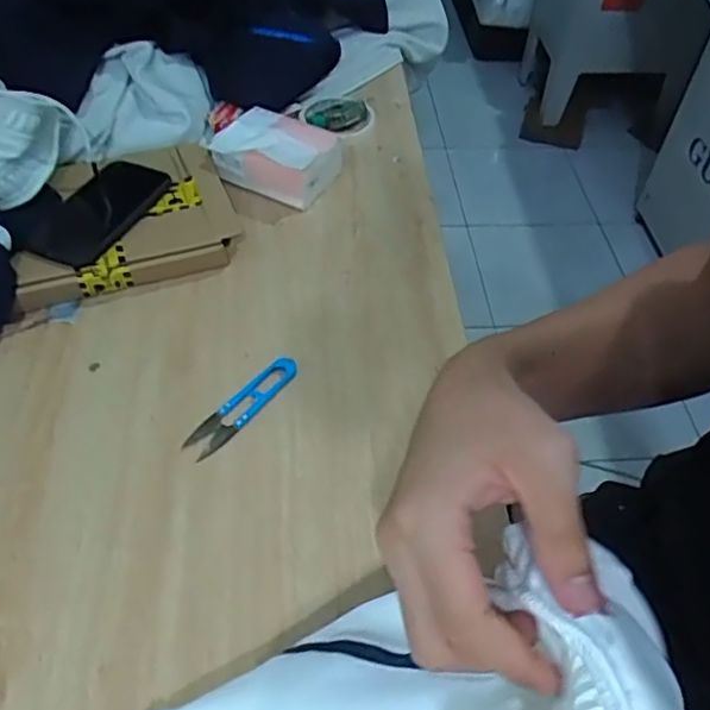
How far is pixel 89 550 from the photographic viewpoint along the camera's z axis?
50.5 centimetres

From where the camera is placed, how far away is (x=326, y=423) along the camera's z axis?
58.3cm

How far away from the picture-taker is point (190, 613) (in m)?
0.474

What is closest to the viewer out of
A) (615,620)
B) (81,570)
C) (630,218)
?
(615,620)

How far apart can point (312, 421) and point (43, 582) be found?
233 mm

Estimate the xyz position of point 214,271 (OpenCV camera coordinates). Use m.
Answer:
(-0.144, -0.085, 0.695)

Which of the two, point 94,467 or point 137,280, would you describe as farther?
point 137,280

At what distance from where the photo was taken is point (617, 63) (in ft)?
7.180

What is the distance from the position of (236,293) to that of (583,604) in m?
0.482

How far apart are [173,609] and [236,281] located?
0.328 m

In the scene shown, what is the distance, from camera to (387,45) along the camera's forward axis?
0.975m

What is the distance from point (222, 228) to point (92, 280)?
0.137m

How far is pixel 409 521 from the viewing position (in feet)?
0.963

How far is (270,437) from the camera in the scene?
56.8 cm

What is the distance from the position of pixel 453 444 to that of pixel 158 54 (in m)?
0.673

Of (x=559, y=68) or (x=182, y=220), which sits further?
(x=559, y=68)

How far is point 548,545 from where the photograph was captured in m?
0.282

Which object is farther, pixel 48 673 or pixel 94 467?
pixel 94 467

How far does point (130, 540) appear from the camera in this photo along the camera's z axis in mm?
511

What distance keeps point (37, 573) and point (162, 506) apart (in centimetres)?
9.6

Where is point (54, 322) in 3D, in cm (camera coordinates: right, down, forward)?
(-28.4, -3.0, 64.4)

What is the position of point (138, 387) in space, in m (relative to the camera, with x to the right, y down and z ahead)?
(-0.192, 0.028, 0.606)

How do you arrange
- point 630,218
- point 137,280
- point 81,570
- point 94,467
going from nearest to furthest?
point 81,570 → point 94,467 → point 137,280 → point 630,218
